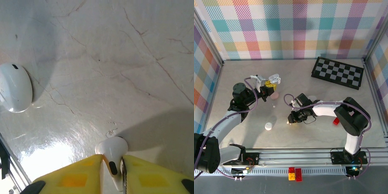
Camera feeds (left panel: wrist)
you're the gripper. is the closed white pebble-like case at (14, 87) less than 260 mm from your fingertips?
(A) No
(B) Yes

(B)

